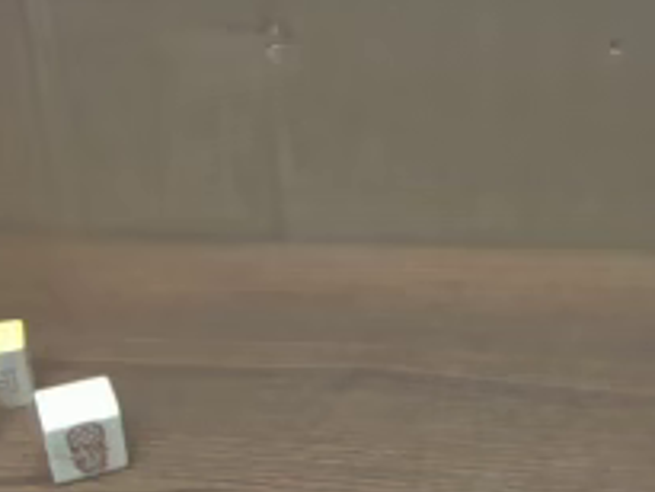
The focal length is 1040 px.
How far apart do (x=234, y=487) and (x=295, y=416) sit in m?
0.06

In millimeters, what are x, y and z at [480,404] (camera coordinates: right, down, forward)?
(71, 72, 466)

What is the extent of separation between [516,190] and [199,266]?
0.19 meters

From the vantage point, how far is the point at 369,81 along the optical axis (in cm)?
60.5

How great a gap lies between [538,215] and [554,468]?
0.23 meters

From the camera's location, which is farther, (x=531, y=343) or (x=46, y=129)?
(x=46, y=129)

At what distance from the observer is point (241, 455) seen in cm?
43.9

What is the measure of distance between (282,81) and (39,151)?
16.7 cm

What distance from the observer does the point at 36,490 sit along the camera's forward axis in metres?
0.43

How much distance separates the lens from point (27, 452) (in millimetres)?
452

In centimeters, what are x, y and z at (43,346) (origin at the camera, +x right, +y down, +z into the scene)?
(-14.6, 5.3, 54.4)

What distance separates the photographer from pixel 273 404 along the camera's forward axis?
0.48 m

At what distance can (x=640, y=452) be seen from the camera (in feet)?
1.39

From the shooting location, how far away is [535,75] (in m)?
0.58

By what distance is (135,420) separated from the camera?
472 millimetres

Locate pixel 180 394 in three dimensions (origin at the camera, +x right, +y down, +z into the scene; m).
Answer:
(-0.068, 0.071, 0.491)

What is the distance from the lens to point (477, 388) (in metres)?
0.48

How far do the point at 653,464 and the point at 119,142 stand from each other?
385 mm

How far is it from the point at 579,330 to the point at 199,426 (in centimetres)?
20.0
